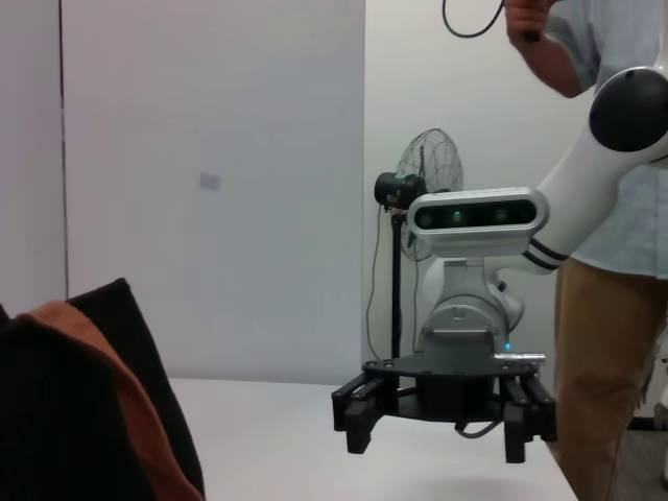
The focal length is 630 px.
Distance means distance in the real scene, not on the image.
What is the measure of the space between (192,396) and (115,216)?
0.264 metres

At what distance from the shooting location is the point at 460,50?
2.422 metres

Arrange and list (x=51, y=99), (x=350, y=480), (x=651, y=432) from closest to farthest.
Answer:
1. (x=350, y=480)
2. (x=51, y=99)
3. (x=651, y=432)

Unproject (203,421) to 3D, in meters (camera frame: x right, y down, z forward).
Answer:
(-0.136, 0.185, 0.703)

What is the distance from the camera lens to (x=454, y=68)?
2.432 metres

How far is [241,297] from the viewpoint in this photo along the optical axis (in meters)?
0.851

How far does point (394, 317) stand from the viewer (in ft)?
8.752

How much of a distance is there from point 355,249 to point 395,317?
187.9cm

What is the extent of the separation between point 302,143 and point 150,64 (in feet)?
0.717

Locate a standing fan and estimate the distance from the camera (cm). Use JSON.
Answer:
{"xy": [428, 177], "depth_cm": 249.6}

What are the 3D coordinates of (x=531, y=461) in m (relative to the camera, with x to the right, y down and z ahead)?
(0.188, 0.192, 0.591)

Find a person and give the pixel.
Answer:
(616,271)

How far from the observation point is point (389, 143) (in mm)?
2507

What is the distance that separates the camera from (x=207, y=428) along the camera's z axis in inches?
26.83

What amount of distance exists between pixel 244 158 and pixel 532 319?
2.209 meters

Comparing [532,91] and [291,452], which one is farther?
[532,91]

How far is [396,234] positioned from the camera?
2.645m

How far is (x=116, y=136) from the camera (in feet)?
2.753

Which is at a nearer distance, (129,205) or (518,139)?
(129,205)
